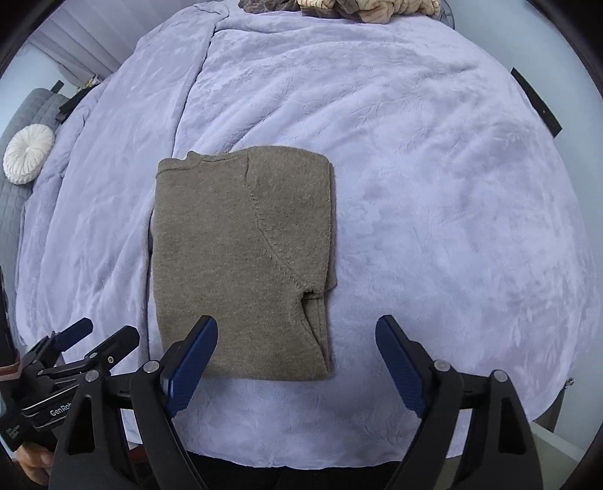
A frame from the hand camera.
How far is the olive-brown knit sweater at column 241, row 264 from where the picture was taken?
It's 23.1 cm away.
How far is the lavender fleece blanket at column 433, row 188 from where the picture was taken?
It's 22.4 cm away.
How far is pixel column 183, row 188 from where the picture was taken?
It's 26.9 cm away.
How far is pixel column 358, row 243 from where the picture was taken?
It's 23.9 cm away.
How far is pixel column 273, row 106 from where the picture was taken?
It's 30.3 cm away.
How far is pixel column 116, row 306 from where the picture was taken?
It's 29.1 cm away.
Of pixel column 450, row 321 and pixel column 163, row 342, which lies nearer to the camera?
Going with pixel column 450, row 321.
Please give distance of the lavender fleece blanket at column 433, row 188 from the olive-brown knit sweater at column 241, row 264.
It's about 22.9 cm.
